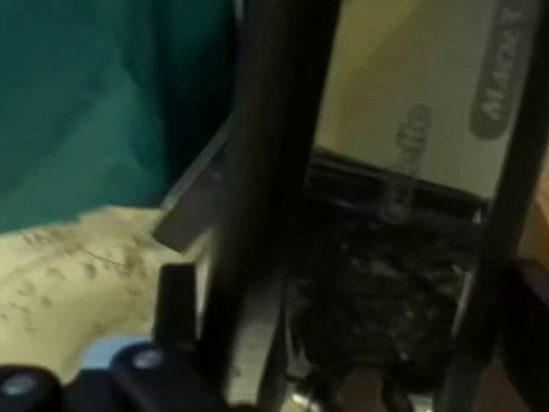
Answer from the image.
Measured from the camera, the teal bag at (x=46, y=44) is 25.5 cm away.
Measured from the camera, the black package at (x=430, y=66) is 14.1 cm away.
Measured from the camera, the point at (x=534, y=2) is 14.0 cm away.
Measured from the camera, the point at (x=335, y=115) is 14.1 cm away.
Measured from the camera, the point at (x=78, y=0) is 25.6 cm away.
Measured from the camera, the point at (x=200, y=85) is 38.8 cm away.
